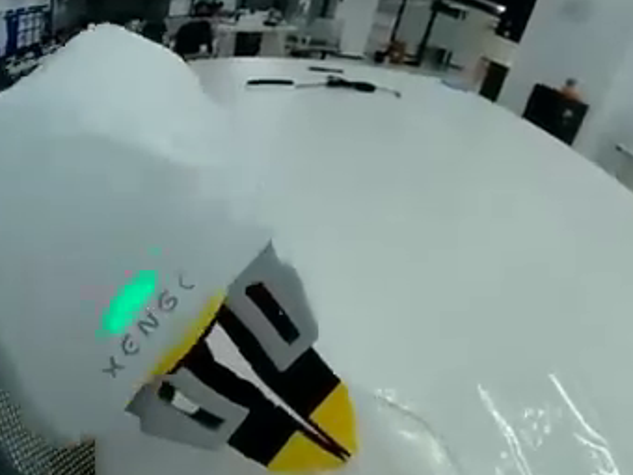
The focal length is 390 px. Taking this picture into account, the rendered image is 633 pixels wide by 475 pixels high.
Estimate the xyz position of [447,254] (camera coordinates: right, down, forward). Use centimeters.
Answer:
(13.2, 1.5, 38.5)

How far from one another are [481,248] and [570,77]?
2.297 meters

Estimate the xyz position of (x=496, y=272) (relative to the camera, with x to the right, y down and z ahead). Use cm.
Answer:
(18.2, 3.2, 37.1)

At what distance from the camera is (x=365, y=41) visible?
18.134 feet

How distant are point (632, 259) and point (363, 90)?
78.8 centimetres

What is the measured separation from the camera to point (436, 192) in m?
0.515

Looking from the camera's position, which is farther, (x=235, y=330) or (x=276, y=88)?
(x=276, y=88)

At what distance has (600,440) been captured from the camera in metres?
0.206

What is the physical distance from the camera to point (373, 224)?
1.360 feet

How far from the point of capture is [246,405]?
0.141m

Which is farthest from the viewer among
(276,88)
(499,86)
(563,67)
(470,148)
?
(499,86)

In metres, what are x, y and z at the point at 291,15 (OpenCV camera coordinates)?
(-0.575, -3.419, 5.355)

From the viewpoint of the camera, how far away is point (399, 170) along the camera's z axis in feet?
1.838

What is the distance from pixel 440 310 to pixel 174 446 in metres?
0.230

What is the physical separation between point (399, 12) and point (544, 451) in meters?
6.294

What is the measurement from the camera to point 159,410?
12.5 centimetres

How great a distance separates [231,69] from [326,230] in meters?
0.938

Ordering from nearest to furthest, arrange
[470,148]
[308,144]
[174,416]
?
1. [174,416]
2. [308,144]
3. [470,148]

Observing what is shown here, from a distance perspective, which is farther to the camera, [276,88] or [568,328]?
[276,88]

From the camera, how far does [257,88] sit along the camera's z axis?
909mm

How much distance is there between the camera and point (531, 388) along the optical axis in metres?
0.246

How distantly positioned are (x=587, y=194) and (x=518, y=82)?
2059 millimetres

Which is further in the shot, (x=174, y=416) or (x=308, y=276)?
(x=308, y=276)
